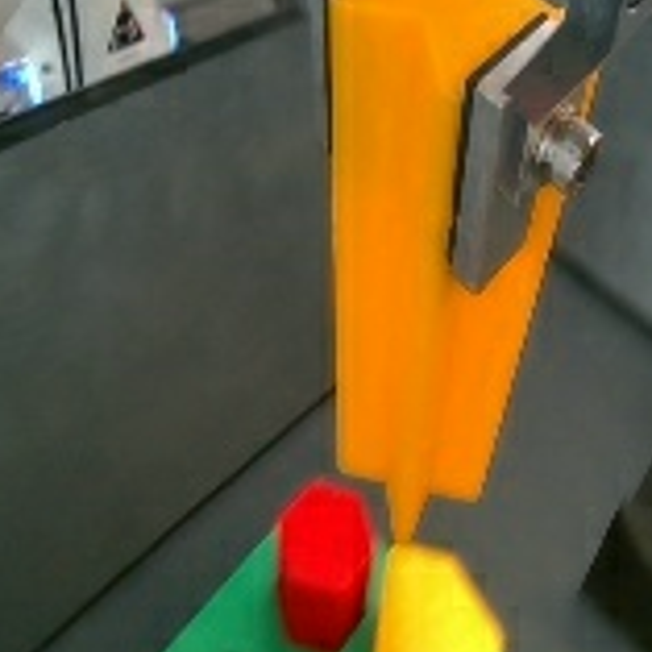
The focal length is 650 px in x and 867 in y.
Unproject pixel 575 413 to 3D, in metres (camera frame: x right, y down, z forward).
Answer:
(0.205, 0.054, 0.522)

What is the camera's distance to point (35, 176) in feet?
1.33

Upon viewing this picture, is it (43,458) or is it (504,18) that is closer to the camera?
(504,18)

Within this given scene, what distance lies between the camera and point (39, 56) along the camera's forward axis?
59.8 cm

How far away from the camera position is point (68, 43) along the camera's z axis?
0.57m

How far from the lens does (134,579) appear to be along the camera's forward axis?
0.43 metres

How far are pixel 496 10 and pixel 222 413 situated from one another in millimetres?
363

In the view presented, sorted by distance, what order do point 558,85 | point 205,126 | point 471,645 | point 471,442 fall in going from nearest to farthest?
point 558,85 → point 471,442 → point 471,645 → point 205,126

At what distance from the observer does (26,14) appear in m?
0.60

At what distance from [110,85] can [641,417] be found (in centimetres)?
45.8

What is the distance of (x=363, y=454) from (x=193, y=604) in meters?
0.26

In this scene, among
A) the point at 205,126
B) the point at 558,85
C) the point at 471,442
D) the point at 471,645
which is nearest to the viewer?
the point at 558,85

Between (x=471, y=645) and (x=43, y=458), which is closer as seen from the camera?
(x=471, y=645)

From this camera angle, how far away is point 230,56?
1.576ft

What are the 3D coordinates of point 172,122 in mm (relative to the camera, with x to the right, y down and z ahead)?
(-105, -105, 454)

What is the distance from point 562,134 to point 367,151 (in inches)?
1.79

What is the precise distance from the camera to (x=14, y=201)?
1.310 ft

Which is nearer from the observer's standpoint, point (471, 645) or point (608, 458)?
point (471, 645)

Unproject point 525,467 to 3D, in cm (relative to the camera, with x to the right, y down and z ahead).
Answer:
(15.3, 8.1, 48.9)

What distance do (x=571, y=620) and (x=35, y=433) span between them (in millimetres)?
349

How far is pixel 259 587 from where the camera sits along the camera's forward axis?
0.37 meters

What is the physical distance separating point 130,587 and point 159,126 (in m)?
0.23

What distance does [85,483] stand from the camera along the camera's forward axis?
413 millimetres
